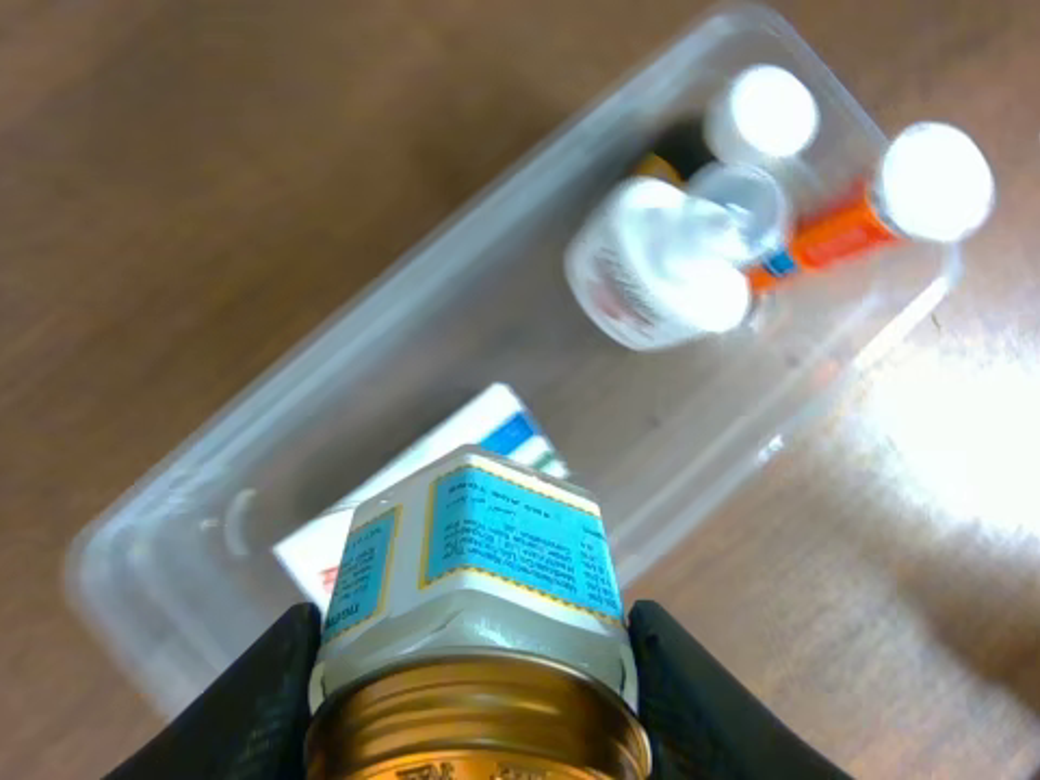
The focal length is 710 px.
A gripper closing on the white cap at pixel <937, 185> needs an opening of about 3.7 cm.
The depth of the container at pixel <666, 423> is 34.5 cm.
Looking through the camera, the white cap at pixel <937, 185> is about 21.1 cm away.
